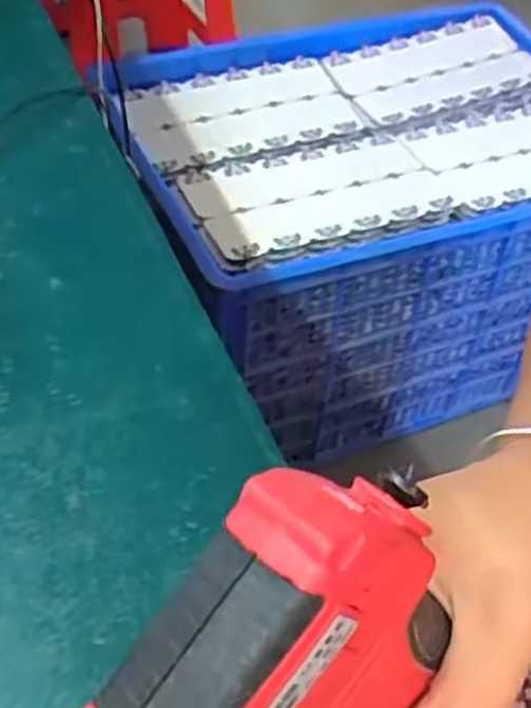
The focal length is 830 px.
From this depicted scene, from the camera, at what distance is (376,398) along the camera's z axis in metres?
1.17

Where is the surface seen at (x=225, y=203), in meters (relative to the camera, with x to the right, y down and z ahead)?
(-0.044, -0.174, 1.004)

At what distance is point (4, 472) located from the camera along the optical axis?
382mm

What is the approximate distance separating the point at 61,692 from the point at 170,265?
0.24m

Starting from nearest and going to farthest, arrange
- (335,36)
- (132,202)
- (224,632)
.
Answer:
(224,632)
(132,202)
(335,36)

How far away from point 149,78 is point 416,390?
57.5 centimetres

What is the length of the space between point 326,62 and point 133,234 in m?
0.87

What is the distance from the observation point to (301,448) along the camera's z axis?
1.19 metres

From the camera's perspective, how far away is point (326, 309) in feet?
3.31

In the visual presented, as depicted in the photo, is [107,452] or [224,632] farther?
[107,452]

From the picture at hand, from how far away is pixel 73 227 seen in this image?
483 millimetres

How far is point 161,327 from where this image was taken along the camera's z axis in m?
0.44

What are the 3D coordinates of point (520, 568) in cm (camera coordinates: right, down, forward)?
(6.9, 5.8, 21.4)

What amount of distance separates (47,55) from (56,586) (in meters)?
0.41

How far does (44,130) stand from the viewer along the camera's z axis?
543 mm

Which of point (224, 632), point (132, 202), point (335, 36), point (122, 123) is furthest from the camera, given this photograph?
point (335, 36)

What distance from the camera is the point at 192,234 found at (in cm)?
95.1

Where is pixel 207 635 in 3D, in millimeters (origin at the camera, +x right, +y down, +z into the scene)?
(-11, 53, 152)

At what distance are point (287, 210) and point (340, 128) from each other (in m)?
0.20

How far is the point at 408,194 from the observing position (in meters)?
1.07

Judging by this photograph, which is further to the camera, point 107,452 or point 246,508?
point 107,452

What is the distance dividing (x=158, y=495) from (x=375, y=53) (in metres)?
1.07

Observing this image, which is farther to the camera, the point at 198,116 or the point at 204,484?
the point at 198,116
